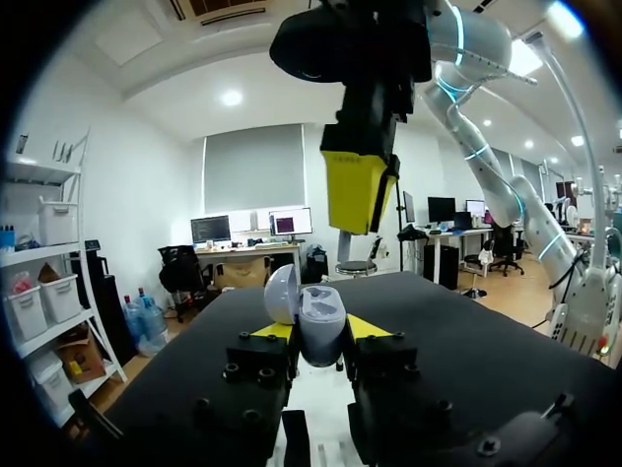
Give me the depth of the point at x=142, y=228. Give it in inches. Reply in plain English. The point at x=142, y=228 lies at roughly 71.3 in from the camera.
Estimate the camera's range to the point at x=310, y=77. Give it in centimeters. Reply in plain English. The estimated depth of the point at x=310, y=77 from the camera is 12.5 cm.
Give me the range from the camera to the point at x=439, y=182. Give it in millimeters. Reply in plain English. The distance from the camera to the point at x=439, y=182 is 2889 mm.
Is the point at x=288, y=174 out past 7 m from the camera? no
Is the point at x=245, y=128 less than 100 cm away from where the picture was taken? no
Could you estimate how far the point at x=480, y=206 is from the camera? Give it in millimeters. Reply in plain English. From the lens, the point at x=480, y=206 is about 2993 mm away.
